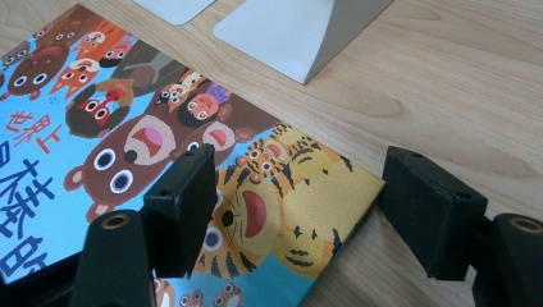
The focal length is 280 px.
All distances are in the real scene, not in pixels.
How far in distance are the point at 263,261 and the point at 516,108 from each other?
118mm

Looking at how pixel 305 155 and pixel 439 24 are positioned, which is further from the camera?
pixel 439 24

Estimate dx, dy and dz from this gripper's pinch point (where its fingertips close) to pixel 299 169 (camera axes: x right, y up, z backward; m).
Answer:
(0.002, 0.000, 0.004)

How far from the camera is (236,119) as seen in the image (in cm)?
12.7

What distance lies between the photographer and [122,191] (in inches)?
4.74

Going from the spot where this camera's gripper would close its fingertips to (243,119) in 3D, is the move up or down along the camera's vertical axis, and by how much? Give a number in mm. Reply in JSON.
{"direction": "up", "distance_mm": 22}

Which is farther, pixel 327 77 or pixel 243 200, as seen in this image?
pixel 327 77

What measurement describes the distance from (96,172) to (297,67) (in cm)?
11.2

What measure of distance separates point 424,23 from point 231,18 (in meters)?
0.115

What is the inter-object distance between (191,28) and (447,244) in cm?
18.9

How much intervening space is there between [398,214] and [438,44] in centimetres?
10.2

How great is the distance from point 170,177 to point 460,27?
0.155 metres

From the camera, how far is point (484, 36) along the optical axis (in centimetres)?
13.3

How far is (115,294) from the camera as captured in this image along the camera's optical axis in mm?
45

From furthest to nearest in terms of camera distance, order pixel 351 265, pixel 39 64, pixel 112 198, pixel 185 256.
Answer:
pixel 39 64 → pixel 112 198 → pixel 351 265 → pixel 185 256

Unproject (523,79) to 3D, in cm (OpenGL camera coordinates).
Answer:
(10.7, 3.1, -11.8)

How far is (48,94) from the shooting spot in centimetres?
16.8

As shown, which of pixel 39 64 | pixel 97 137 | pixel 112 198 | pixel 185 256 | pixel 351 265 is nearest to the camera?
pixel 185 256

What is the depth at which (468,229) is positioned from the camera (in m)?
0.062

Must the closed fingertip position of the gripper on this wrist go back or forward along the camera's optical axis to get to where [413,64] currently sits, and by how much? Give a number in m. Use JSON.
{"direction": "forward", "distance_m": 0.022}

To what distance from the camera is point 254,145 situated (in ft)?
0.389

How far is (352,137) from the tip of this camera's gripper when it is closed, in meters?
0.032

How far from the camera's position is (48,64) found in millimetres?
185

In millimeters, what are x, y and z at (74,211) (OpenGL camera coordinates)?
(-86, -26, -121)

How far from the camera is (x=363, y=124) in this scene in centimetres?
12.4

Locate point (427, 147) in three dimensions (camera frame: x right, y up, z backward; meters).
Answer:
(0.063, 0.002, -0.112)
